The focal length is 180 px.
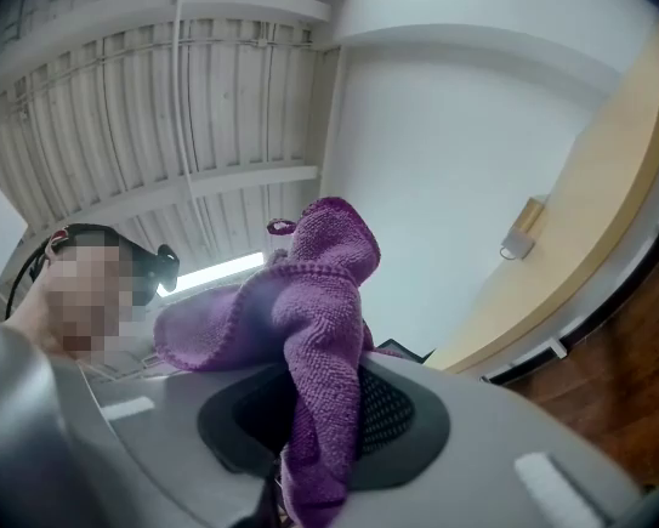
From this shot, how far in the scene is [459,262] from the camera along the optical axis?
1109 mm

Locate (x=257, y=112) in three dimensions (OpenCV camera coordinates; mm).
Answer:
(-676, -1425, 1373)

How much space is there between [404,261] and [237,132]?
1.94 meters

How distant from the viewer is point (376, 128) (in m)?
1.25

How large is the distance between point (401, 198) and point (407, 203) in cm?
6.4

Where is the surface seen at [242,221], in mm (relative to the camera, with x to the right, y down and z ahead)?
(-1053, -510, 2070)

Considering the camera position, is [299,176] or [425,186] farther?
[299,176]

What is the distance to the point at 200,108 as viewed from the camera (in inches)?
42.60

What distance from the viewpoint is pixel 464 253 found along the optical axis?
106.1cm

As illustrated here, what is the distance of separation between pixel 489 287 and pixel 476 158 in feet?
2.38

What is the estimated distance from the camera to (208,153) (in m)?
1.37

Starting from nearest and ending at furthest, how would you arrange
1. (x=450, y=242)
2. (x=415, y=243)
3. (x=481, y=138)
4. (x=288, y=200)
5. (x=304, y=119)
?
(x=481, y=138), (x=450, y=242), (x=415, y=243), (x=304, y=119), (x=288, y=200)

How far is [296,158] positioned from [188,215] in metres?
1.34

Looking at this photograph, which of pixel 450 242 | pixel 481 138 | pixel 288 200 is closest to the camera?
pixel 481 138

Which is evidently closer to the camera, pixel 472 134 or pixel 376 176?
pixel 472 134

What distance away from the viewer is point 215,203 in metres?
1.73

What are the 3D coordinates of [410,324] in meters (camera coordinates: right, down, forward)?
(0.795, 0.597, 1.673)

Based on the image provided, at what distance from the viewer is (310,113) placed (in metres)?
1.62

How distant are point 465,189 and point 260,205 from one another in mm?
2032

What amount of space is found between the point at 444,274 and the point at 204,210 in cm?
232.9

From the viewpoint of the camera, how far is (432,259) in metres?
1.28

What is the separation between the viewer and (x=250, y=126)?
4.704 feet
